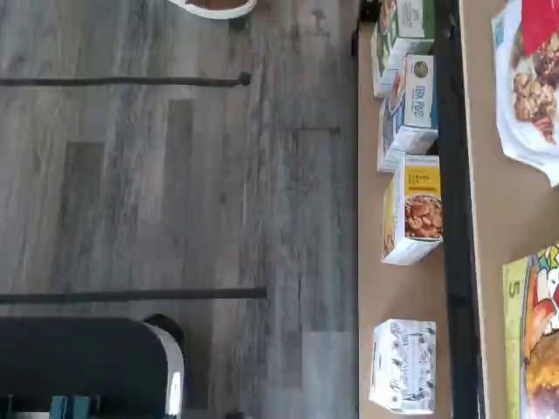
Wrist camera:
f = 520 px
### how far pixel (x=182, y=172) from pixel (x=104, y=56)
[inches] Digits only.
12.9

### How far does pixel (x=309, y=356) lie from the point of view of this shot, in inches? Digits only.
39.0

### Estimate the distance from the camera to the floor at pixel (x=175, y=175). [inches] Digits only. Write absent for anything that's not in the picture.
42.9

